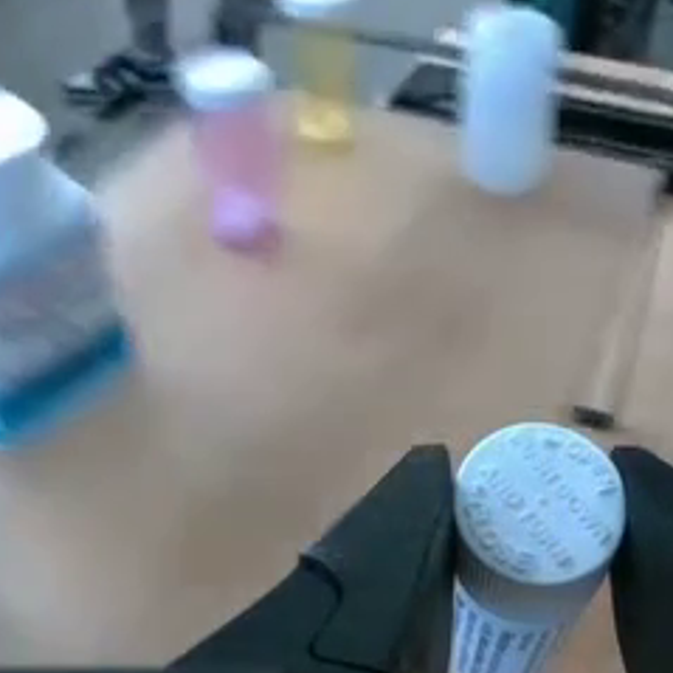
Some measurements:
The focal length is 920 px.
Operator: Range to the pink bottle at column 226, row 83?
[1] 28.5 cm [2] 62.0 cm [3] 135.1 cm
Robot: 1
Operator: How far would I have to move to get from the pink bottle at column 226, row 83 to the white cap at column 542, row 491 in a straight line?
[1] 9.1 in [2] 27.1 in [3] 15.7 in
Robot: 1
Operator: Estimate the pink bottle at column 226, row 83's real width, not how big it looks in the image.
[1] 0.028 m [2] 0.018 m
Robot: 1
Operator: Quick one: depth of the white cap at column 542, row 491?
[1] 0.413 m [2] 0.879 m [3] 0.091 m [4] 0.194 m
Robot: 3
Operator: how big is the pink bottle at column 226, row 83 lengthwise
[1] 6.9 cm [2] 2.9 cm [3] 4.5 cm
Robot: 1
